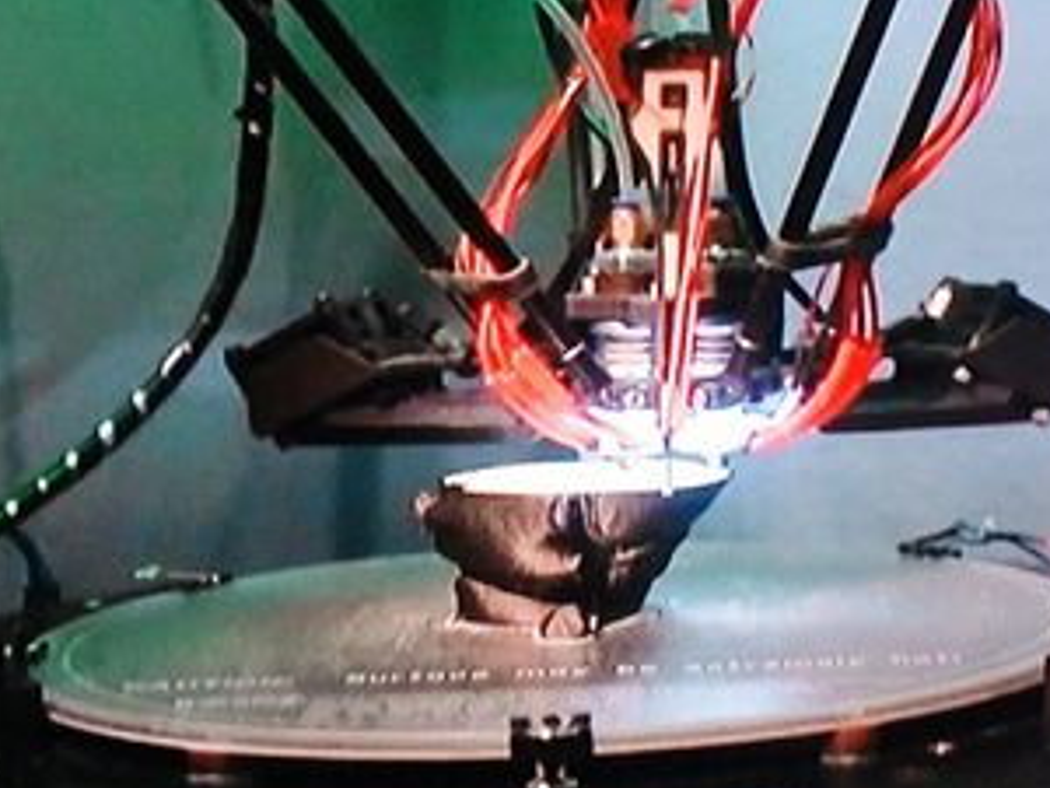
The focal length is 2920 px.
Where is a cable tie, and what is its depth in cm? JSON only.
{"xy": [827, 246], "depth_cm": 82.6}
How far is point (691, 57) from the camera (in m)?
0.841
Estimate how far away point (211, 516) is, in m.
1.146
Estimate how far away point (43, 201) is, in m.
1.114
